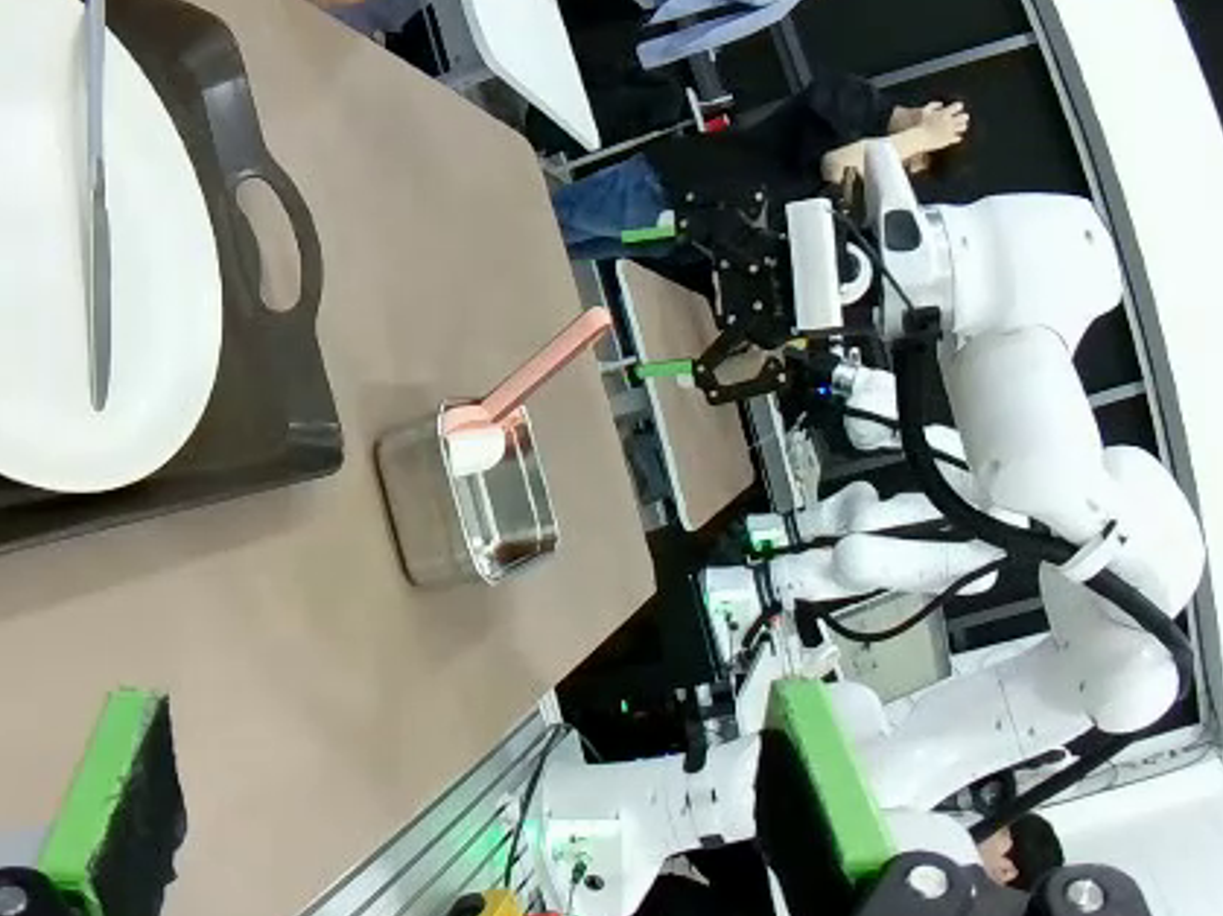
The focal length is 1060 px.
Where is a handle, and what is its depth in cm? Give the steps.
Pixel: (591, 325)
Endpoints: (487, 412), (606, 313)
Apparent span = √((606 − 487)² + (412 − 313)²) = 155 px
Actual span ≈ 10.7 cm
Depth = focal length × actual span / apparent span = 1060 × 10.7 / 155 = 73.2 cm
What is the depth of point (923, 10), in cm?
440.2
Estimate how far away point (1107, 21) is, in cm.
379.5
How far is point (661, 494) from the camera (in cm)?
225.8
